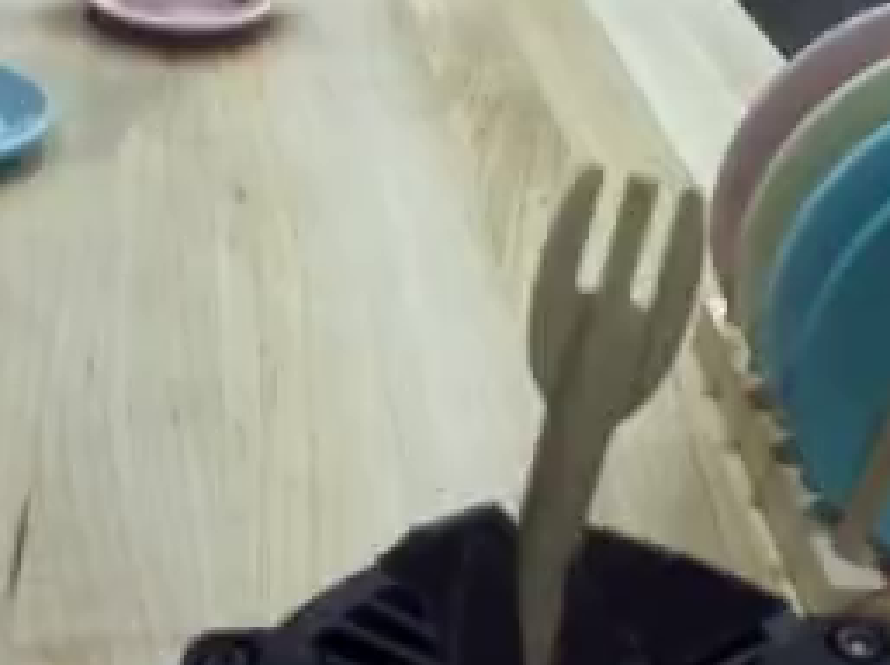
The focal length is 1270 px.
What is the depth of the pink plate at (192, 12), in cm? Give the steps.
Real size ≈ 6.9 cm
Edges: (95, 10), (271, 10)
Size in pixels = 271 − 95 = 176 px
Depth = focal length × real size / size in pixels = 1270 × 6.9 / 176 = 49.8 cm
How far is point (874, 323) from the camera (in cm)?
28.3
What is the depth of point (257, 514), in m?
0.312
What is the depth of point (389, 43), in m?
0.545
